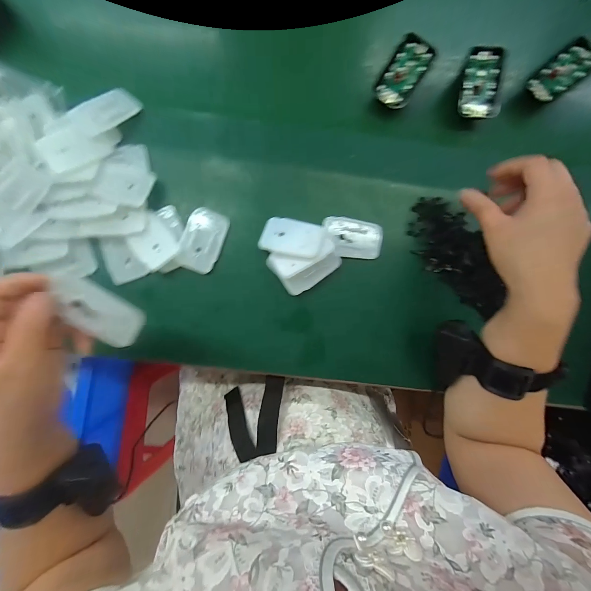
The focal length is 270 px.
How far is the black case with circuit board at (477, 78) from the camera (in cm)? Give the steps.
Edge pixels: (484, 46), (476, 119)
Physical span: about 8.6 cm
Span in pixels = sqrt((484 - 476)^2 + (119 - 46)^2) = 73 px
Depth = focal length * physical span / span in pixels = 270 * 8.6 / 73 = 31.8 cm
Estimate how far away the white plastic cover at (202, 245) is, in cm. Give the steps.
Edge pixels: (213, 211), (191, 270)
Physical span: about 7.4 cm
Span in pixels = sqrt((213 - 191)^2 + (270 - 211)^2) = 63 px
Depth = focal length * physical span / span in pixels = 270 * 7.4 / 63 = 31.7 cm
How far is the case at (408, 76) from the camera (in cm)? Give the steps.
Edge pixels: (424, 39), (382, 105)
Physical span: about 8.9 cm
Span in pixels = sqrt((424 - 382)^2 + (105 - 39)^2) = 78 px
Depth = focal length * physical span / span in pixels = 270 * 8.9 / 78 = 30.8 cm
